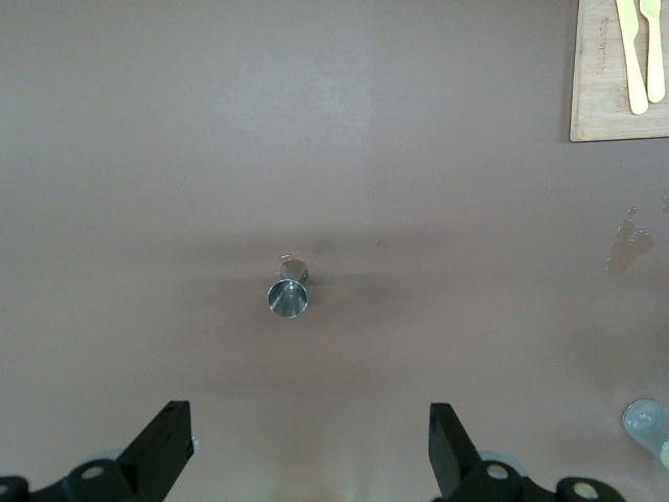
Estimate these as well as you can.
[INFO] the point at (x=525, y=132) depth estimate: 21.9 inches
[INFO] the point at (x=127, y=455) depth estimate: 4.5 inches
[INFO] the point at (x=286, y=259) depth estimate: 23.1 inches
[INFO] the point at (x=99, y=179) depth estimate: 21.4 inches
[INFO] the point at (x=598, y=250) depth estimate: 23.8 inches
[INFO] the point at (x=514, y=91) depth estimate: 21.4 inches
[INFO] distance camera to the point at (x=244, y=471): 26.4 inches
